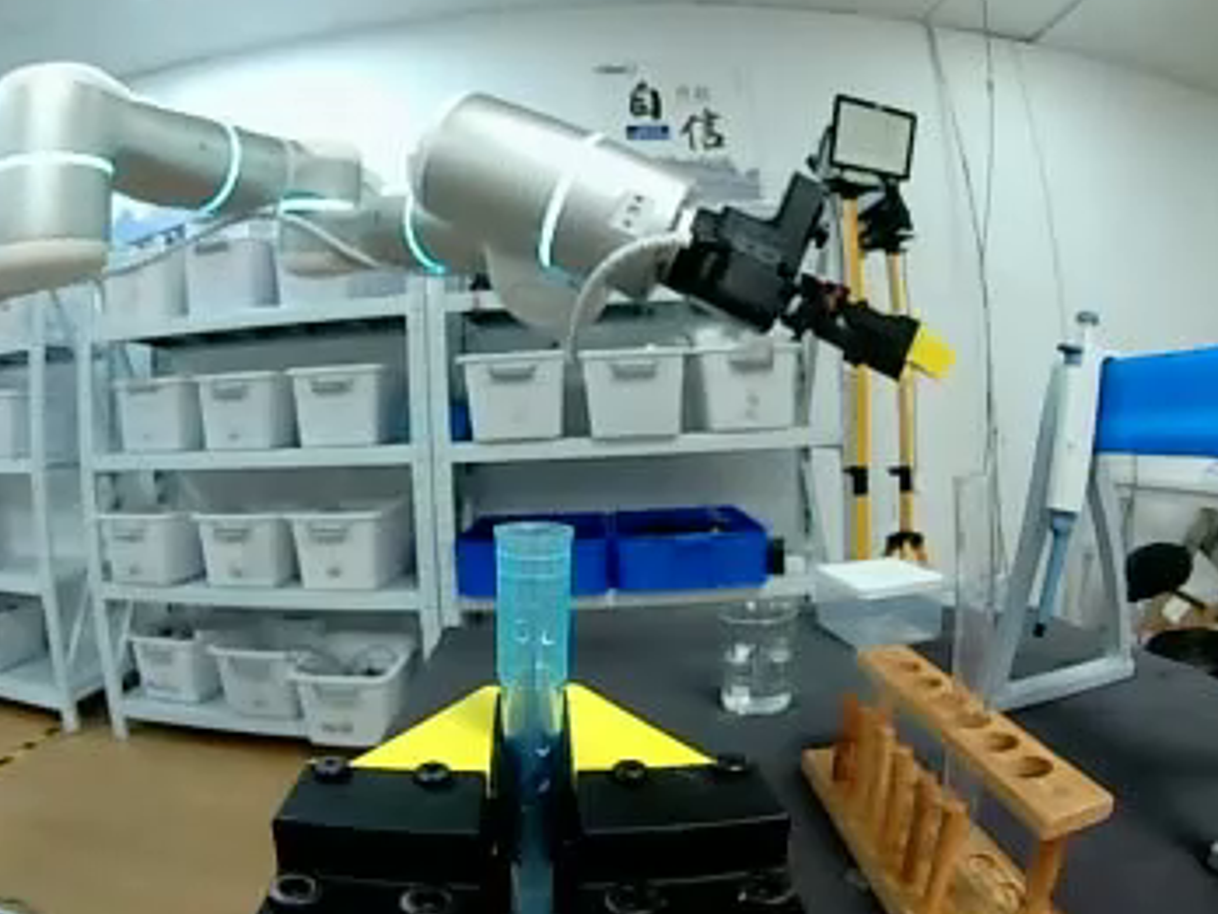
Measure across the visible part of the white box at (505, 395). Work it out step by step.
Real size ≈ 25.4 cm
Edges: (467, 395), (561, 395)
Size in the image = 561 − 467 = 94 px
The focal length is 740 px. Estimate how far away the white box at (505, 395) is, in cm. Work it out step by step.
Depth = focal length × real size / size in the image = 740 × 25.4 / 94 = 200.0 cm
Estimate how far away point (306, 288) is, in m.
2.076
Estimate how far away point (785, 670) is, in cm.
54.9
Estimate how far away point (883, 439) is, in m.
2.423
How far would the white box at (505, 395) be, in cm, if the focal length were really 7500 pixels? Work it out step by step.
Depth = focal length × real size / size in the image = 7500 × 25.4 / 94 = 2026.6 cm
